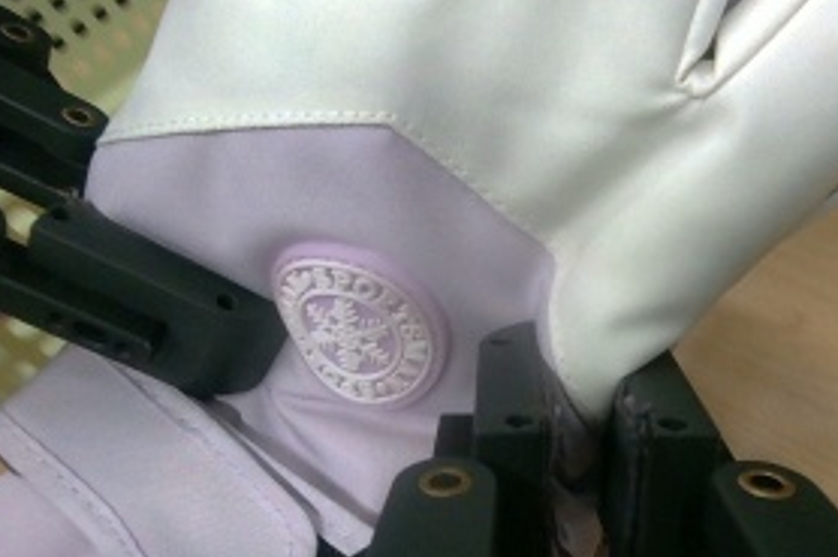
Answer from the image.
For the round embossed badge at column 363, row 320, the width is 1.0 inches.
